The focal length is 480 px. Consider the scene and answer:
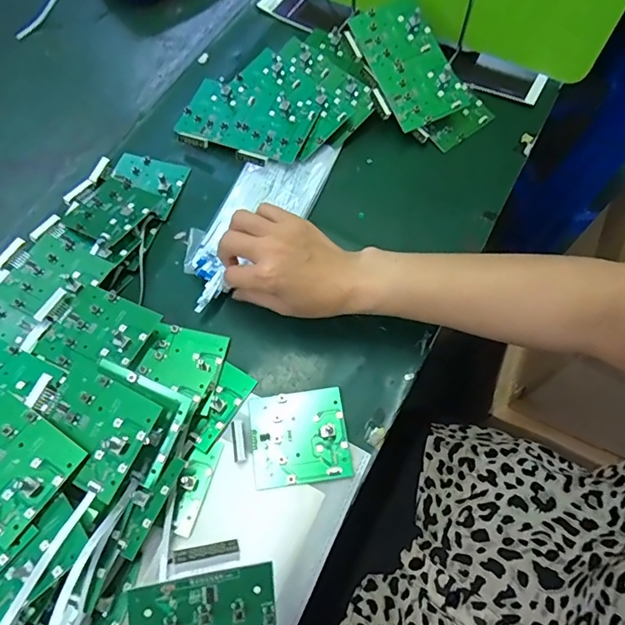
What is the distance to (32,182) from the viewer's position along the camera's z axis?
1.782 feet

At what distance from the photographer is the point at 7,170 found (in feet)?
1.824

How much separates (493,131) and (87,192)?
448 millimetres

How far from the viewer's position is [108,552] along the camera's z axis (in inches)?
13.25

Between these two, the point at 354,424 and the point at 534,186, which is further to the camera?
the point at 534,186

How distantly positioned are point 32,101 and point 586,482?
0.742 meters

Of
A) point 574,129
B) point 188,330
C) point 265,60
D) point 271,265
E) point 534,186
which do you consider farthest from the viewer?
point 534,186

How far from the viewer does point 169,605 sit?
24.2 centimetres

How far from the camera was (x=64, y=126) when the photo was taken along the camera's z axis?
0.590 meters

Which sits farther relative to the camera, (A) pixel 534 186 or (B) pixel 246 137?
(A) pixel 534 186

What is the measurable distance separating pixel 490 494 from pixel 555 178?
3.214 ft

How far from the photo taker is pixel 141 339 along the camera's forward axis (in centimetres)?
40.2

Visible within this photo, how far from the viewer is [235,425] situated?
0.399 m

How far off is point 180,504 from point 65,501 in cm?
8.6

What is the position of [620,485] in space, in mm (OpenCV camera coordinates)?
(238, 134, 371)

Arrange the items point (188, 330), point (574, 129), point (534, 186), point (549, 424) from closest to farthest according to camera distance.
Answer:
point (188, 330), point (549, 424), point (574, 129), point (534, 186)

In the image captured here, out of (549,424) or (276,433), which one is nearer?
(276,433)

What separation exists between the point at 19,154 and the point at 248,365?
40.0cm

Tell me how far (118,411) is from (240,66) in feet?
1.492

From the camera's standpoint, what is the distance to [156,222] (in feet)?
1.635

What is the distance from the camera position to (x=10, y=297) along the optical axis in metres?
0.422

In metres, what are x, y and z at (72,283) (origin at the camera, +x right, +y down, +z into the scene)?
(-0.213, -0.025, 0.420)

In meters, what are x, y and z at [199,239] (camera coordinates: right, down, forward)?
(-0.116, -0.075, 0.488)
